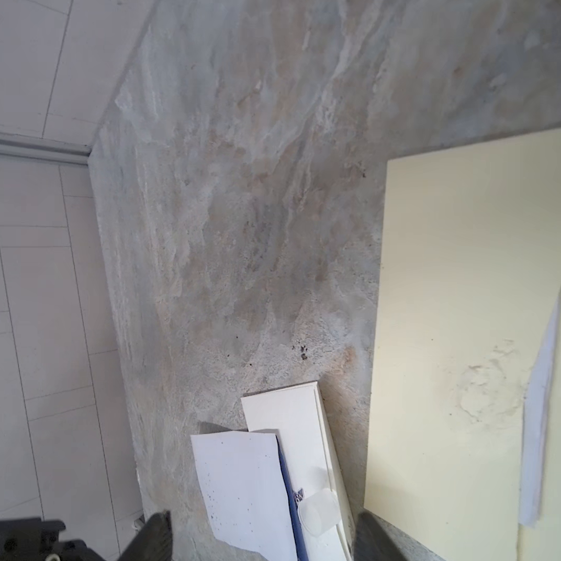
- After a 90-degree clockwise rotation of the image, is the white envelope at pixel (x=287, y=414) positioned above or below the letter at pixel (x=538, y=429)?
- above
- If the letter at pixel (x=538, y=429) got shoved toward the small translucent cap at pixel (x=318, y=514), would it move to the right from the camera's view?
- no
- Trimming the image from the bottom edge upward, which of the white envelope at pixel (x=287, y=414) or the small translucent cap at pixel (x=318, y=514) stays visible longer?
- the white envelope
- Holding the gripper still, which way must the small translucent cap at pixel (x=318, y=514) be shifted, left or right as the camera sees it, to end up at the gripper?
- left
